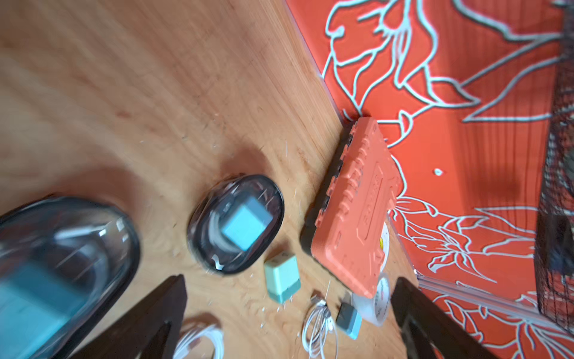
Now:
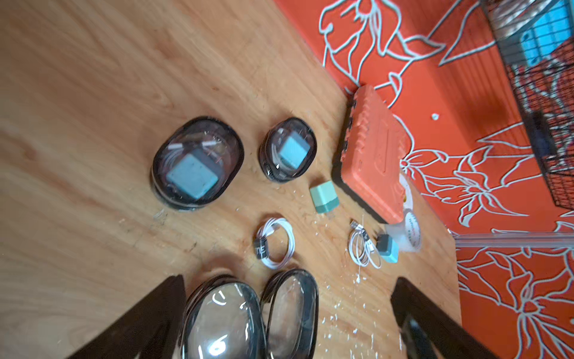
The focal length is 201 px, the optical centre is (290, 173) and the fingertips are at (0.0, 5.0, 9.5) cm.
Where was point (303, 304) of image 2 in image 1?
out of view
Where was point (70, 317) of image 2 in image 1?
out of view
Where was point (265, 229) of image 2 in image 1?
[176, 352]
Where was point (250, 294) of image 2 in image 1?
out of view
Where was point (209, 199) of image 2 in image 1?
out of view
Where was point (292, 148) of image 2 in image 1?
[243, 222]
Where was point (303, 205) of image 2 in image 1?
[249, 289]
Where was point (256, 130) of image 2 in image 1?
[194, 182]
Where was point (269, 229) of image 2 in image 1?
[182, 351]
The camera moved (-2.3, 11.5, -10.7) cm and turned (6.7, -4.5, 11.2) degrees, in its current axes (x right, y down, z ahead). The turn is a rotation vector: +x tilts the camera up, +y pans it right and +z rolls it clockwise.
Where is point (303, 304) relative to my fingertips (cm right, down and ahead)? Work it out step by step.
In image 1: out of view, so can't triangulate
Estimated depth ≈ 28.0 cm
Right of the camera ≈ 1.8 cm
Down from the camera ≈ 17.0 cm
Offset = (right, down, depth) − fingertips = (1.8, 17.0, 28.0) − (0.0, 5.0, 9.5) = (1.8, 12.0, 18.5) cm
If I closed now, would that point be between the fingertips? no
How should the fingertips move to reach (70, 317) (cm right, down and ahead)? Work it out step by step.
In image 1: out of view, so can't triangulate
Estimated depth ≈ 15.7 cm
Right of the camera ≈ -17.2 cm
Down from the camera ≈ 10.5 cm
Offset = (right, down, depth) − fingertips = (-17.2, 10.5, 15.7) − (0.0, 5.0, 9.5) = (-17.2, 5.5, 6.2) cm
If I closed now, would that point be between the fingertips? no
